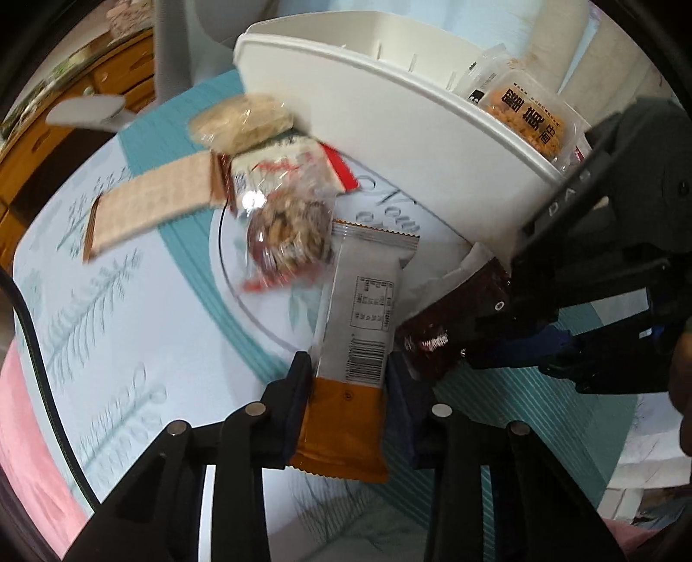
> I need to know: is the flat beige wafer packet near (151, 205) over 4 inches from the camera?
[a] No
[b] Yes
[b] Yes
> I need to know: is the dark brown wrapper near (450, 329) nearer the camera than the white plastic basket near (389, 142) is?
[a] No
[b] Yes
[b] Yes
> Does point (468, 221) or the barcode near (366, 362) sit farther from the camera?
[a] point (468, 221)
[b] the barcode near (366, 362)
[a] point (468, 221)
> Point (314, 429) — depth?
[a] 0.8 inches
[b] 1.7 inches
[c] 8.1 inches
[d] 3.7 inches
[d] 3.7 inches
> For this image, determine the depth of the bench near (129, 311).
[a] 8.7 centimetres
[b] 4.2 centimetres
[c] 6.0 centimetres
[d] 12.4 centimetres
[d] 12.4 centimetres
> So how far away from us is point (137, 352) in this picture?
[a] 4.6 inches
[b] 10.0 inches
[a] 4.6 inches
